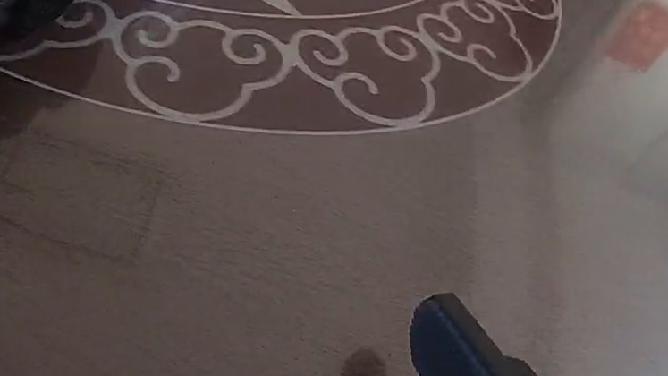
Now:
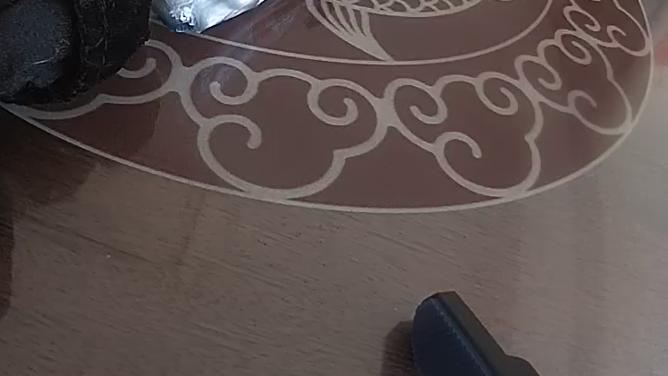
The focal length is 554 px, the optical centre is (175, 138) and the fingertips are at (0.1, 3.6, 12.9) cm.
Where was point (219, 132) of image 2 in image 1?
[144, 69]
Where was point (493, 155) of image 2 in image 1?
[388, 92]
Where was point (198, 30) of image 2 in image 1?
out of view
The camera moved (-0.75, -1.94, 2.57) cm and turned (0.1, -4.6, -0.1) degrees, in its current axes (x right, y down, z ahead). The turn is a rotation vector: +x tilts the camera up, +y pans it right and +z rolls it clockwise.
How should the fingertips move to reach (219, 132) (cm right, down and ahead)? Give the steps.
In image 1: (144, 69)
Lens distortion: small
Corrected for the turn = (144, 69) rotated by (-0.1, 4.6, 0.1) degrees = (189, 70)
Shift in y = 70 − 132 = -62 px
Pixels from centre = 70 − 138 = -68 px
Depth = (focal length × move down − pixels from centre × move ahead) / shift = (554 × (-1.94) − (-68) × 2.57) / (-62) = (-1074.76 − (-174.76)) / (-62) = -900 / (-62) = 14.5 cm
Right of the camera = (x − centre x) × depth / focal length = (219 − 175) × 14.5 / 554 = 1.2 cm
Down from the camera = (y − centre y) × depth / focal length = (132 − 138) × 14.5 / 554 = -0.2 cm
Offset = (right, down, depth) − fingertips = (1.2, -0.2, 14.5) − (0.1, 3.6, 12.9) = (1.1, -3.8, 1.6) cm
If I closed now, would that point be between the fingertips? no
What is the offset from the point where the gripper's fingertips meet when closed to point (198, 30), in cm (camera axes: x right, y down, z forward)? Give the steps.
In image 1: out of view, so can't triangulate
Depth by eye ≈ 15.8 cm
Right of the camera = (x − centre x) × depth / focal length = (198 − 175) × 15.8 / 554 = 0.7 cm
Down from the camera = (y − centre y) × depth / focal length = (30 − 138) × 15.8 / 554 = -3.1 cm
Offset = (right, down, depth) − fingertips = (0.7, -3.1, 15.8) − (0.1, 3.6, 12.9) = (0.6, -6.7, 2.9) cm
If I closed now, would that point be between the fingertips? no
